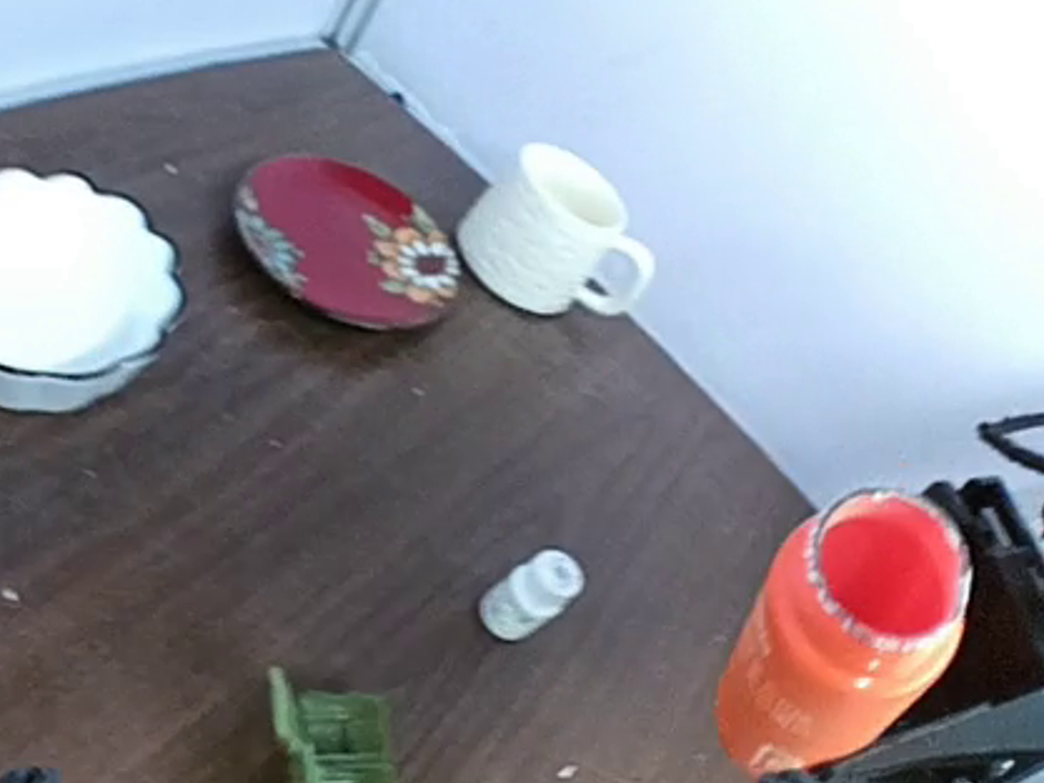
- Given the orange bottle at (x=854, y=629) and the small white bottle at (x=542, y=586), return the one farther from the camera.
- Between the orange bottle at (x=854, y=629) and the small white bottle at (x=542, y=586), the object deeper in the scene is the small white bottle.
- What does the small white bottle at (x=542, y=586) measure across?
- The real-world width of the small white bottle at (x=542, y=586) is close to 3.0 cm.
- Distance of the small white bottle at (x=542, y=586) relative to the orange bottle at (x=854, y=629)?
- The small white bottle at (x=542, y=586) lies at a distance from the orange bottle at (x=854, y=629) of about 23.4 cm.
